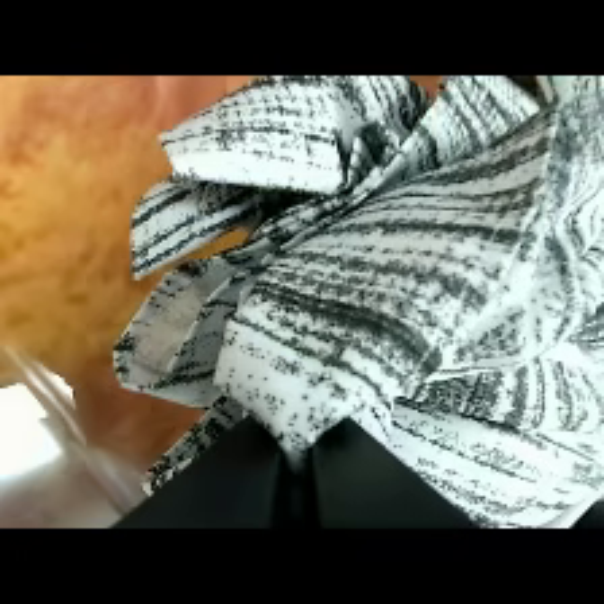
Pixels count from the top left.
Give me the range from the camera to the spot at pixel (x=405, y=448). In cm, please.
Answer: 12.4 centimeters.
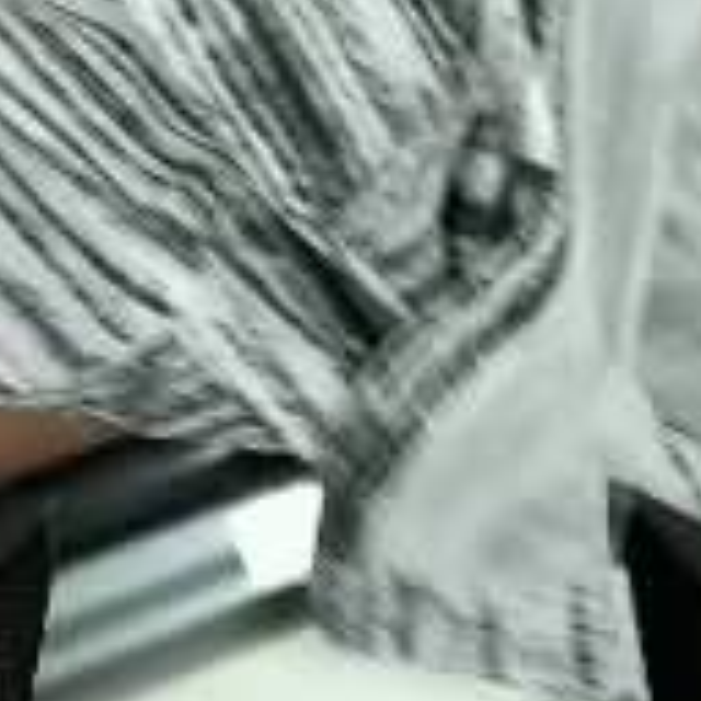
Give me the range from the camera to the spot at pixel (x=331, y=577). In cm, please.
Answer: 40.6 centimeters.
